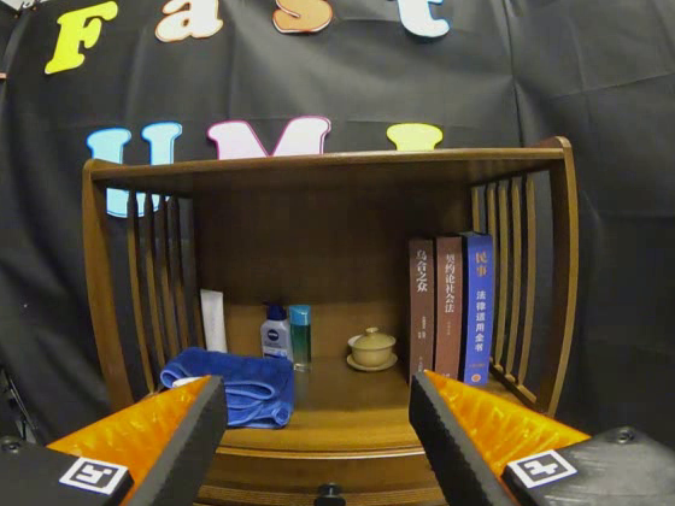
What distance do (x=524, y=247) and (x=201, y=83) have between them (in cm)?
100.6

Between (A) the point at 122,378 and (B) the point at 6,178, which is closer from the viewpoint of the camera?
(A) the point at 122,378

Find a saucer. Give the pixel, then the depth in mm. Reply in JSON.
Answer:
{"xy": [382, 366], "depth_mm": 657}

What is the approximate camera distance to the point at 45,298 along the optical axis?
104.0 cm

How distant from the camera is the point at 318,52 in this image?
1.038m

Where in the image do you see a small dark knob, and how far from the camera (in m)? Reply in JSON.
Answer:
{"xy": [329, 496], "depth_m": 0.395}

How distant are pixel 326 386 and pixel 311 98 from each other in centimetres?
86.7

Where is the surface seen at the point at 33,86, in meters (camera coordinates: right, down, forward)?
(-1.074, -0.645, 0.956)

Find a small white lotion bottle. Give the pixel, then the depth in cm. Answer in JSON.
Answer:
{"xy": [276, 333], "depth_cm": 69.6}

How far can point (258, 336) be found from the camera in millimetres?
753

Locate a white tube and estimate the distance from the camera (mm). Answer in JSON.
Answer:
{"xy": [212, 322], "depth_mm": 683}

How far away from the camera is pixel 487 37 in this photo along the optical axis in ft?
3.502

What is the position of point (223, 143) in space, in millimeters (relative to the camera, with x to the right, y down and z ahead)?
(-317, -345, 1028)

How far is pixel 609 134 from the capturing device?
826 mm

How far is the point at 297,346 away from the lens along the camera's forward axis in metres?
0.677

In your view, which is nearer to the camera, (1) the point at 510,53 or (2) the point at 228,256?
(2) the point at 228,256

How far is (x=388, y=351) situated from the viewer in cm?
66.0

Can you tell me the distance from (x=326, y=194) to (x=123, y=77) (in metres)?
0.867

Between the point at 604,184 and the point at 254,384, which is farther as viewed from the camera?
the point at 604,184

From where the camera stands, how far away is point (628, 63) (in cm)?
71.2

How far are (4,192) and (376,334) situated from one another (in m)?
1.288

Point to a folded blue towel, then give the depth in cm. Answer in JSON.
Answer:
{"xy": [242, 382], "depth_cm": 50.2}
